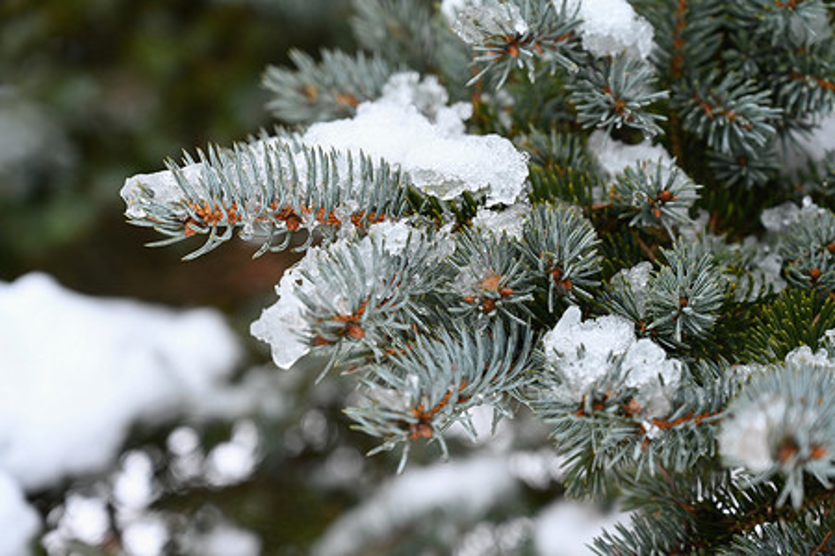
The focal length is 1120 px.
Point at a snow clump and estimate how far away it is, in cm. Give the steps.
Location: (427, 143)
Opposite edges: (314, 125), (526, 178)
Size in pixels = √((526 − 314)² + (178 − 125)²) = 219 px
Actual size ≈ 8.9 cm
Depth = focal length × actual size / size in pixels = 1120 × 8.9 / 219 = 45.5 cm
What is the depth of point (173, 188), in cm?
42.1
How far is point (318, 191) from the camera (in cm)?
42.3
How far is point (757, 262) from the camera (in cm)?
50.4
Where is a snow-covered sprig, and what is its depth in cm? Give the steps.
Location: (264, 193)
Opposite edges: (127, 201), (405, 186)
Size in pixels = √((405 − 127)² + (201 − 186)²) = 278 px
Actual size ≈ 10.5 cm
Depth = focal length × actual size / size in pixels = 1120 × 10.5 / 278 = 42.3 cm
